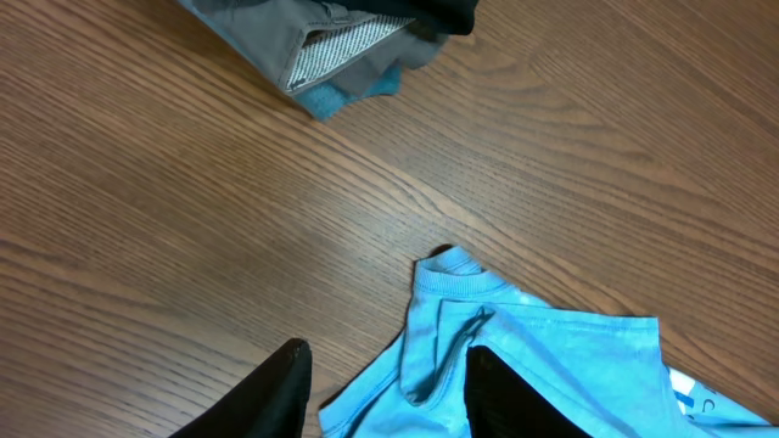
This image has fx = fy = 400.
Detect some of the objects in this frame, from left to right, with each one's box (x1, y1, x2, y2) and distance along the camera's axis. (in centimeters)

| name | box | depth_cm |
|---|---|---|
| gray folded clothing | [183, 0, 413, 95] | 17.2 |
| light blue shirt | [320, 247, 779, 438] | 32.5 |

